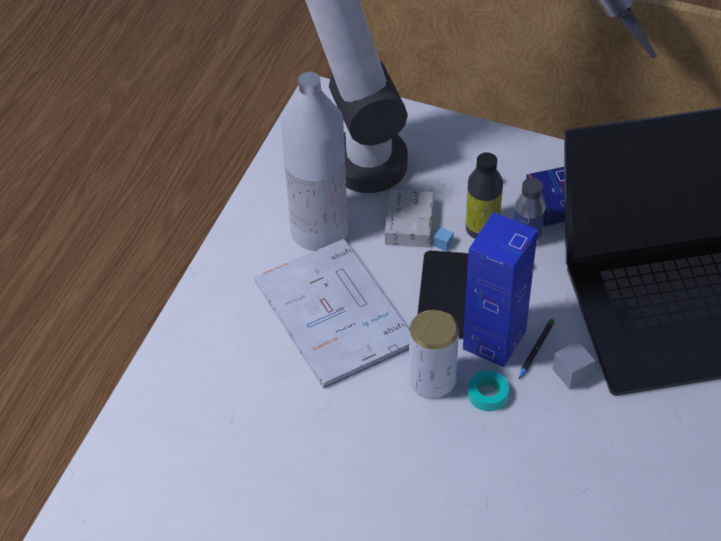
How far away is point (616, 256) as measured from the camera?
2117mm

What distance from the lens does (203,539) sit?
1.848 meters

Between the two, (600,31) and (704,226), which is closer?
(704,226)

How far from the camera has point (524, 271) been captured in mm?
1902

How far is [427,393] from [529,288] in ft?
0.660

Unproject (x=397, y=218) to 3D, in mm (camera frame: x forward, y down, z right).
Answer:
(2152, -78, 56)

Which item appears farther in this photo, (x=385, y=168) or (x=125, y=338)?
(x=125, y=338)

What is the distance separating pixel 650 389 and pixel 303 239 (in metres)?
0.556

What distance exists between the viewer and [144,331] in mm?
3234

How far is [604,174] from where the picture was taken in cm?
204.6

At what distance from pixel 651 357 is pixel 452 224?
0.375 metres

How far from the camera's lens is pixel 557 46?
8.070 feet

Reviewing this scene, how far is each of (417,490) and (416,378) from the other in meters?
0.158

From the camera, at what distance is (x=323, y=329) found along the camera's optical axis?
2.042 meters

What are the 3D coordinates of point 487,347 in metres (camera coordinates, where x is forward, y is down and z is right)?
(1.996, 0.108, 0.177)

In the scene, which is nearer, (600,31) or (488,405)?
(488,405)

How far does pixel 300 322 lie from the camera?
205.1 cm
